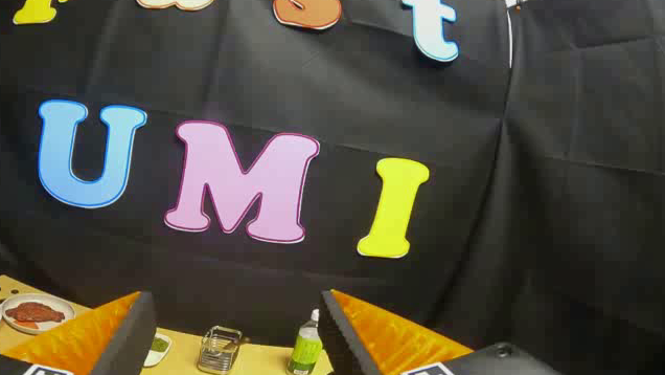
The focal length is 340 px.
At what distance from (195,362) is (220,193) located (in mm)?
473

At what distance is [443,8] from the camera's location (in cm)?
88.6

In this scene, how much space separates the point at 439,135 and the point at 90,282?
107.7 centimetres

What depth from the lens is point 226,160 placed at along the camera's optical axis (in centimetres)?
78.9

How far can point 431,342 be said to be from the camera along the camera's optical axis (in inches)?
4.09

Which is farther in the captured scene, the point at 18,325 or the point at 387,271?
the point at 387,271

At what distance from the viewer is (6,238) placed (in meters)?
0.67

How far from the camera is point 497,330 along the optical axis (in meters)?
0.94

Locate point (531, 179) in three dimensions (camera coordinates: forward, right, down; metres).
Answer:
(0.927, 0.621, -0.010)

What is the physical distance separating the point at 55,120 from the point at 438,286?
1.23 m

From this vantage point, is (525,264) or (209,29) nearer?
(209,29)

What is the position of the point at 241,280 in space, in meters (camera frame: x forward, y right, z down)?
(0.833, -0.223, 0.277)

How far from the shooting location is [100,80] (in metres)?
0.69

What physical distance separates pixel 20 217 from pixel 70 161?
0.28 metres

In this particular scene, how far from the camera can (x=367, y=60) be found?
84.6 cm

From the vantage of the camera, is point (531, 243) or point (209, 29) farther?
point (531, 243)

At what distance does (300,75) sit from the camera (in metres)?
0.81

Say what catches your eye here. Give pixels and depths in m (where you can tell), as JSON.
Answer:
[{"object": "reddish patty", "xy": [37, 311], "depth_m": 0.560}, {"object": "green bottle", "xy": [303, 346], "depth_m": 0.642}, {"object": "small wire basket", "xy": [220, 349]}]
